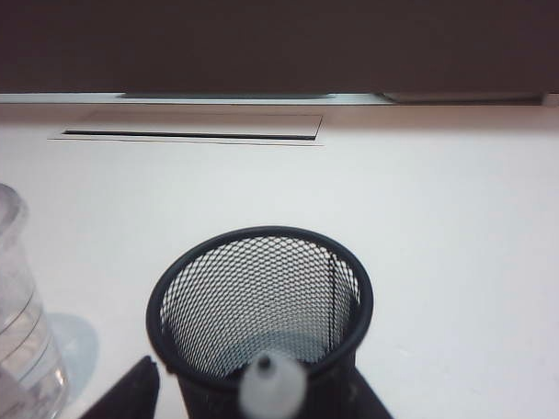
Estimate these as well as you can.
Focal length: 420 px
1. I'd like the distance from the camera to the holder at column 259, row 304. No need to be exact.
About 0.23 m
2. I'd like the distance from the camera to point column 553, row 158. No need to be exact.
About 0.46 m
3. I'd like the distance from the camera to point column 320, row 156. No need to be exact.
About 0.50 m
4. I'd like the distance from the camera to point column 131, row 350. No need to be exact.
About 0.27 m
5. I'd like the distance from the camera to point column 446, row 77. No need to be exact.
About 0.60 m
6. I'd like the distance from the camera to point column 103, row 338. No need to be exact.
About 0.28 m
